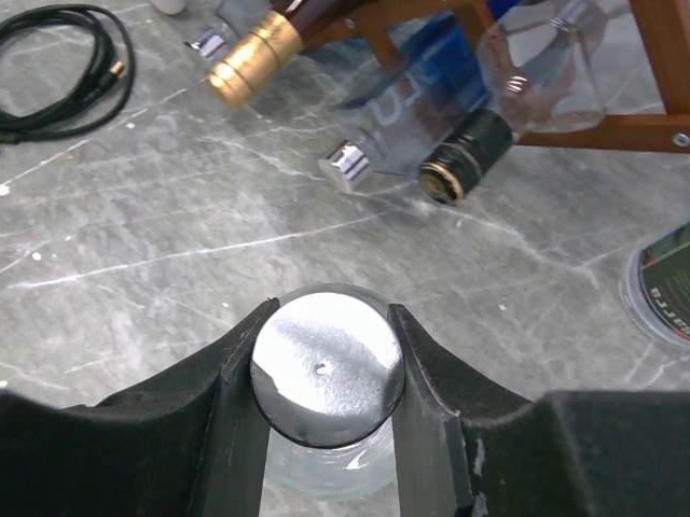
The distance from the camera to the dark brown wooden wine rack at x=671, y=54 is 0.215m.
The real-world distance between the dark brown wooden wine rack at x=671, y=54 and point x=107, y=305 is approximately 0.406m.
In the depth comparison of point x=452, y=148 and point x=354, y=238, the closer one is point x=452, y=148.
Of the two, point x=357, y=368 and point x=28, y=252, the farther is point x=28, y=252.
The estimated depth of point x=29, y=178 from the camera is 0.424m.
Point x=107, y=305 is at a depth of 0.380m.
